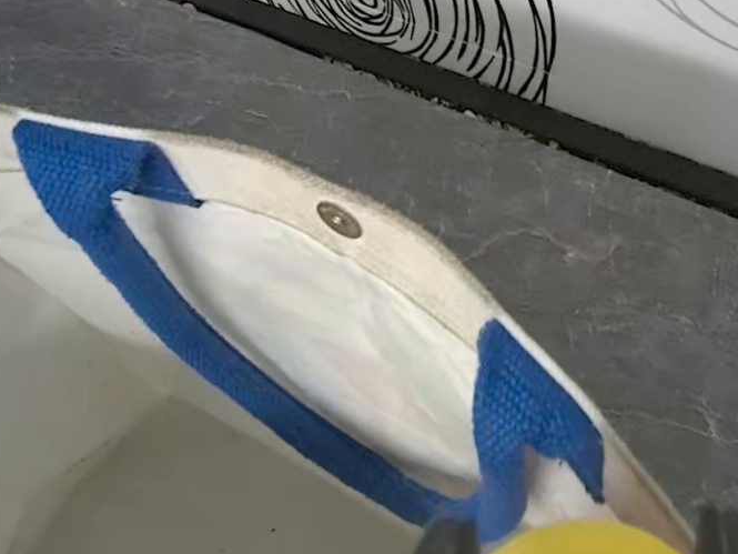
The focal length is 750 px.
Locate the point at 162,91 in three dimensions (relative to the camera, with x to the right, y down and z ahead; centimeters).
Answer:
(-13.5, -12.2, 55.5)

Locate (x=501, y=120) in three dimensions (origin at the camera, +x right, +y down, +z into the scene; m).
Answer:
(0.088, -0.098, 0.496)

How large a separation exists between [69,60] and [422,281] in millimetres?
465

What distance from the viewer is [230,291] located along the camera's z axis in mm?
285

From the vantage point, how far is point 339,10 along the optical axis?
1.828 feet

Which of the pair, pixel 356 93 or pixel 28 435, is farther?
pixel 356 93

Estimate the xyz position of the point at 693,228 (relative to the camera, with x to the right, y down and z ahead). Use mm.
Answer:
(188, -24, 412)

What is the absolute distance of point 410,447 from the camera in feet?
1.055

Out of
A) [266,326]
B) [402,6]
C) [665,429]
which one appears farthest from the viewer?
[402,6]

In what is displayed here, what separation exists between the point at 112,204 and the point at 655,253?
0.285 meters

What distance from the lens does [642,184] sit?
0.431m

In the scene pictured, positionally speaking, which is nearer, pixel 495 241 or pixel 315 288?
pixel 315 288

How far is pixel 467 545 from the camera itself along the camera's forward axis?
9.5 centimetres

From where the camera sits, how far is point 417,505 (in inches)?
13.15

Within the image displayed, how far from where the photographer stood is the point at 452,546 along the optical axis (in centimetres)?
9.3

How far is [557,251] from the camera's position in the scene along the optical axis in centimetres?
43.0

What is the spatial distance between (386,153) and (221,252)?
0.779ft

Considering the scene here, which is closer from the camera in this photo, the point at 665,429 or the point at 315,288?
the point at 315,288

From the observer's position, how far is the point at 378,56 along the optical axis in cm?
54.5

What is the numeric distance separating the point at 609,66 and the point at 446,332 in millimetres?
284

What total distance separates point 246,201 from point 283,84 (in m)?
0.314

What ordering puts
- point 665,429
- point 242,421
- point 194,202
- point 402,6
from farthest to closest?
1. point 402,6
2. point 242,421
3. point 665,429
4. point 194,202

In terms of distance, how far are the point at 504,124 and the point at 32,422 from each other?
0.951 feet
